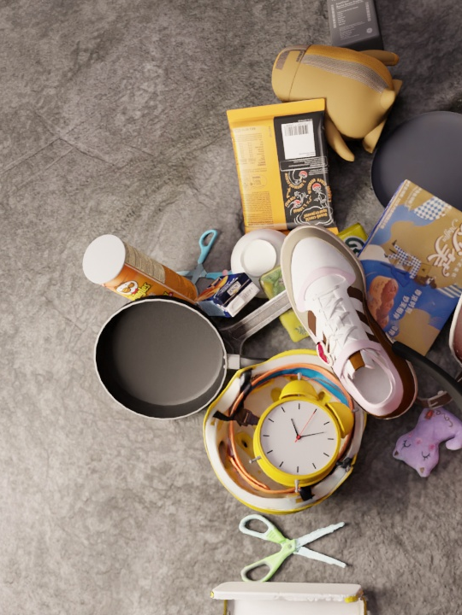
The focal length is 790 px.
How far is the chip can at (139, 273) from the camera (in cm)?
123.3
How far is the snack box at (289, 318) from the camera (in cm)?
119.4
